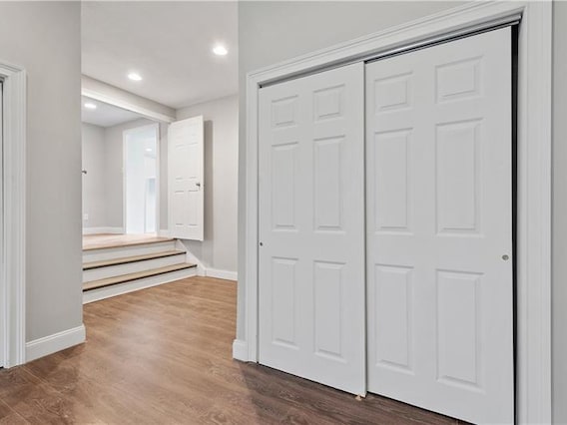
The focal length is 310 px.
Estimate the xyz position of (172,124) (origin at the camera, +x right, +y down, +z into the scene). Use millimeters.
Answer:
(-1780, -1414, 5043)

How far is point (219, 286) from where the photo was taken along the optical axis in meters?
4.28

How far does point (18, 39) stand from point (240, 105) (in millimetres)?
1570

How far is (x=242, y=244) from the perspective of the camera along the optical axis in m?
2.23

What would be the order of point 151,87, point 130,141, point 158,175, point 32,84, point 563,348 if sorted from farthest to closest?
point 130,141, point 158,175, point 151,87, point 32,84, point 563,348

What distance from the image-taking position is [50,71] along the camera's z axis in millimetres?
2339

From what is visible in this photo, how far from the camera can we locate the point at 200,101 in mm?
4920

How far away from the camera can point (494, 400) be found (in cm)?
148

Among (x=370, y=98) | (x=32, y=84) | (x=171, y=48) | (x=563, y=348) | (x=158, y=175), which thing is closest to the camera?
(x=563, y=348)

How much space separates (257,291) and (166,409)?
82 centimetres

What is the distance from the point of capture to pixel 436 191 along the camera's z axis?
1595 millimetres

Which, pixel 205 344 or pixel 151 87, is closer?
pixel 205 344

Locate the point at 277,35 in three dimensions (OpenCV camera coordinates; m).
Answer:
(-0.04, -1.17, 2.06)

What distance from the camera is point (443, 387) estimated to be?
1.59m

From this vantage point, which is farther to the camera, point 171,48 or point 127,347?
point 171,48

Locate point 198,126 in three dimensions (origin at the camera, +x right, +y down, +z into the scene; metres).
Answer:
(-1.30, -1.32, 4.79)

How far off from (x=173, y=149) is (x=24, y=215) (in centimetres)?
309

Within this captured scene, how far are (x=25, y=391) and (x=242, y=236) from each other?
1.53m

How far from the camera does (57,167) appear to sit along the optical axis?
7.87 ft

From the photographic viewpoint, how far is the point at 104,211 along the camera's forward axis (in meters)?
6.73

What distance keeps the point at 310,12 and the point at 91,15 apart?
2110 millimetres

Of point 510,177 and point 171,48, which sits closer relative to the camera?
point 510,177

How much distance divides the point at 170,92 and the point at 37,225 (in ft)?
9.64
